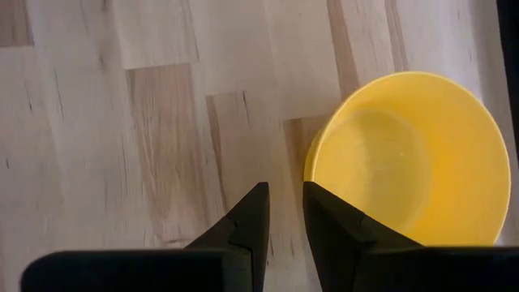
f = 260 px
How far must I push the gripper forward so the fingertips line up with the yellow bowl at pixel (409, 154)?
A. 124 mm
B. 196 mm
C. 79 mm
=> C
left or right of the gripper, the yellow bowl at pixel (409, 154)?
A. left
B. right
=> B
